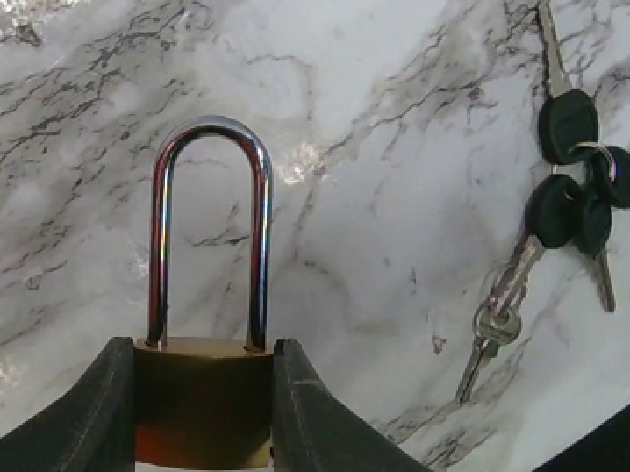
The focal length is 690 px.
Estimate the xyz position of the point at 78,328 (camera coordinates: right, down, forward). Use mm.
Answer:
(-72, 28, 203)

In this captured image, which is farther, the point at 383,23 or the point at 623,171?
the point at 623,171

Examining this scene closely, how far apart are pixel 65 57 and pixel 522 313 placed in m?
0.205

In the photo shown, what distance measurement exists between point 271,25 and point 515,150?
113 millimetres

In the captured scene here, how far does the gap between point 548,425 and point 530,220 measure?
96mm

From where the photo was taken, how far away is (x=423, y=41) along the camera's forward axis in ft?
0.822

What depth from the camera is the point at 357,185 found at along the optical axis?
0.246 metres

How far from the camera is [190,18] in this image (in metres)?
0.208

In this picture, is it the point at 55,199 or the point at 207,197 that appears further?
the point at 207,197

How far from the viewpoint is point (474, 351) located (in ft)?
0.932

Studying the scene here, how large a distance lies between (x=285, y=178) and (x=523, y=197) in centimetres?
10.7

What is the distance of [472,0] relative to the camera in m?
0.259

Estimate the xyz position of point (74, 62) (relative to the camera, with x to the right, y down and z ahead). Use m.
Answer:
(-0.069, -0.050, 0.192)

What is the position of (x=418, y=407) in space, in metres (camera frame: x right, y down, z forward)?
(0.040, 0.068, 0.275)

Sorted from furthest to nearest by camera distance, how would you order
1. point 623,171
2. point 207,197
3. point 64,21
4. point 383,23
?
point 623,171 > point 383,23 > point 207,197 > point 64,21

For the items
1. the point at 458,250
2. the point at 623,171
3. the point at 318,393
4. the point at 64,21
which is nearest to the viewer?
the point at 318,393

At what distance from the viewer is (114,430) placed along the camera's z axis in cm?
9.6

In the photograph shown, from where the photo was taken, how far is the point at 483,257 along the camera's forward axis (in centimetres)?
27.9

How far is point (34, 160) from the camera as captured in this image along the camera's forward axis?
19.0 cm

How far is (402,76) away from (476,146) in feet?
0.141

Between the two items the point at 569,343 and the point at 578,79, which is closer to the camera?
the point at 578,79

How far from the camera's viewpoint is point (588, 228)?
290mm

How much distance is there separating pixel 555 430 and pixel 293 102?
0.639 ft
